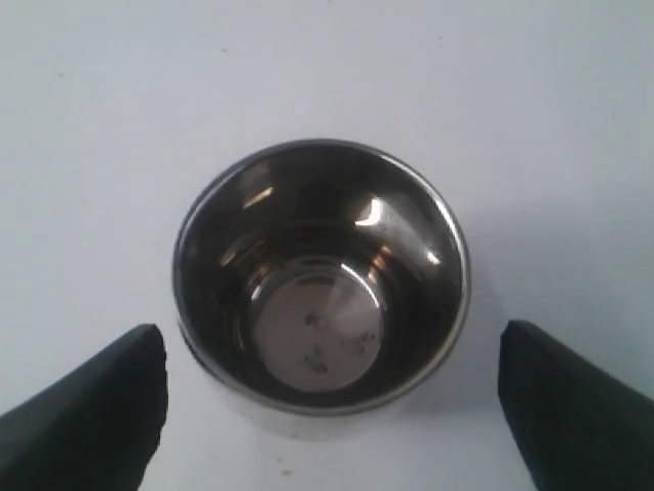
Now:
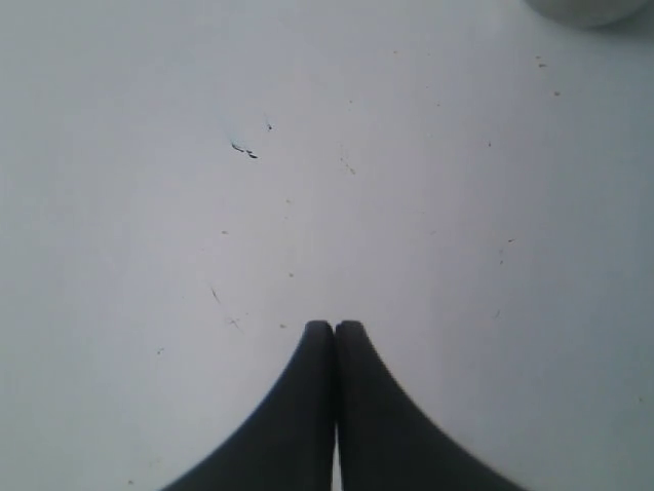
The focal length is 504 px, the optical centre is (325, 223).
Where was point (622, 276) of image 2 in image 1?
out of view
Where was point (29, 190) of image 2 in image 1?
out of view
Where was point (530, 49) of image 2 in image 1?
[265, 445]
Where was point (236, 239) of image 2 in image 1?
out of view
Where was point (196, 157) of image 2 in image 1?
out of view
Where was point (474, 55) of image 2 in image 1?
[188, 464]
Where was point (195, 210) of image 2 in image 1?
out of view
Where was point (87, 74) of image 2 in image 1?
out of view
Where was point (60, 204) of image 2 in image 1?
out of view
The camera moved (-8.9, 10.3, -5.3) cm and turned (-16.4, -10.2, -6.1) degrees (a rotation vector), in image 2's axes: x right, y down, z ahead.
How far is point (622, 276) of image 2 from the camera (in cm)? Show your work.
Same point in image 1: out of view, so can't triangulate
Estimated depth ≈ 21.8 cm
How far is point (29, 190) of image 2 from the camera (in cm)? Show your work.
Same point in image 1: out of view, so can't triangulate
Estimated depth ≈ 24.8 cm
